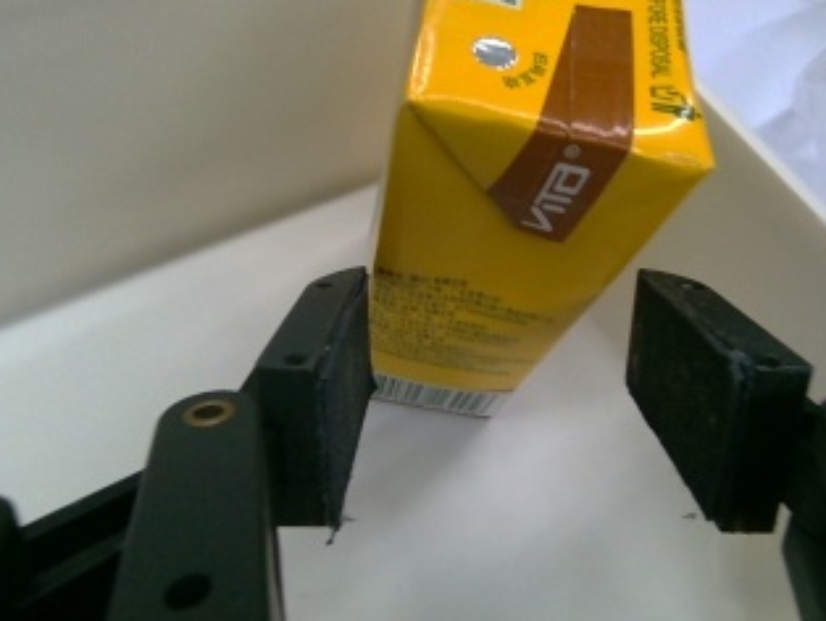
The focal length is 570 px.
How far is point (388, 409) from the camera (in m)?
0.165
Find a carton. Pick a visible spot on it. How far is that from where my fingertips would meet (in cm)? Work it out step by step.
Where the fingertips would meet: pixel (495, 315), depth ≈ 11.2 cm
Carton: pixel (519, 188), depth ≈ 7.9 cm
Ahead = object depth − fingertip depth = 7.9 − 11.2 = -3.3 cm
Right of the fingertips ≈ 0.0 cm
Down from the fingertips ≈ -1.8 cm
Straight-line distance = √(ahead² + right² + down²) = √((-3.3)² + 0.0² + (-1.8)²) = 3.8 cm
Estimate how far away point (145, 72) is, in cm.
12.5
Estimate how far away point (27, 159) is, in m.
0.126
